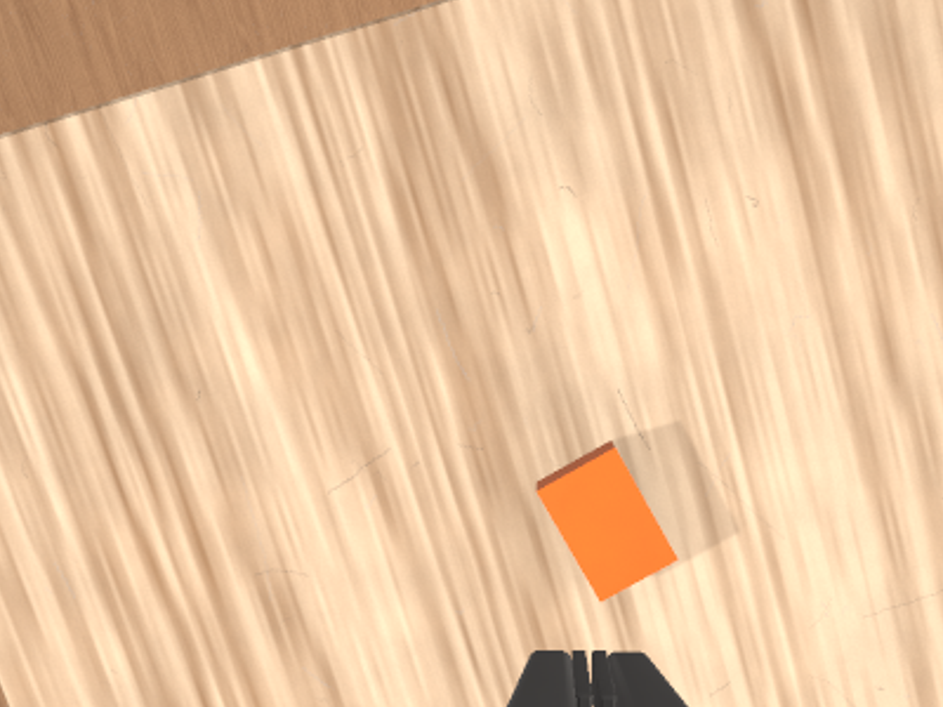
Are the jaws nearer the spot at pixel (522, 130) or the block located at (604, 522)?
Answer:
block located at (604, 522)
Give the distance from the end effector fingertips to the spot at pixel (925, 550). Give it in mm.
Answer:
238
